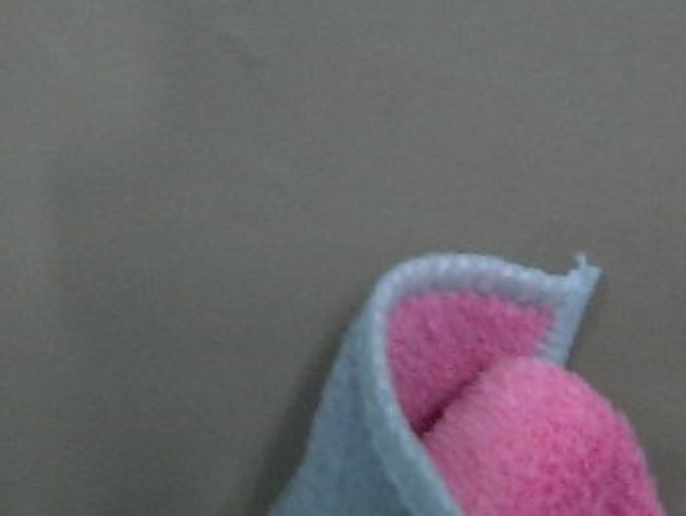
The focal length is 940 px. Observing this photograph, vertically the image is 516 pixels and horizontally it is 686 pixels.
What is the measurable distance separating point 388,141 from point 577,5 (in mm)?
36

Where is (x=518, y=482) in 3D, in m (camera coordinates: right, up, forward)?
(0.024, -0.031, 0.126)

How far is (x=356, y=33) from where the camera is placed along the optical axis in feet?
0.48

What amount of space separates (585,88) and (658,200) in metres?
0.02

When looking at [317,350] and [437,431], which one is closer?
[437,431]

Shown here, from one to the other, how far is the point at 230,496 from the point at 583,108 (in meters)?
0.10

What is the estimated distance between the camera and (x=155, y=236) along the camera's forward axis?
16.4cm

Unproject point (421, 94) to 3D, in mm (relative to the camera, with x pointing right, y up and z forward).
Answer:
(12, 26, 147)

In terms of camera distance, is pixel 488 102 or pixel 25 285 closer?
pixel 488 102

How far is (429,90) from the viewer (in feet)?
0.48

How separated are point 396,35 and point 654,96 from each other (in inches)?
1.59

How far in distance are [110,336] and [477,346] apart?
0.07 meters

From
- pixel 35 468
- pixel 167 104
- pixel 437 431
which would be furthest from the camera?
pixel 35 468

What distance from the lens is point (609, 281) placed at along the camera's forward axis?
148 mm

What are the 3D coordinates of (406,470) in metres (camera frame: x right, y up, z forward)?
(0.008, -0.027, 0.121)

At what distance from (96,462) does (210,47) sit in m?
0.08

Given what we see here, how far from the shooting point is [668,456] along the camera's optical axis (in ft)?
0.51

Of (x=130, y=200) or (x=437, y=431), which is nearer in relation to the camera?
(x=437, y=431)

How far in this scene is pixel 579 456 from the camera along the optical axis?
0.435ft

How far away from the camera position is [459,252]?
0.495ft

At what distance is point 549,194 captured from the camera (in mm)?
146

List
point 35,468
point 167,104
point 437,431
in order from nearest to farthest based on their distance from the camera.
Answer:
1. point 437,431
2. point 167,104
3. point 35,468

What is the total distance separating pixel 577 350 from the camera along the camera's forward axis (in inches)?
6.02
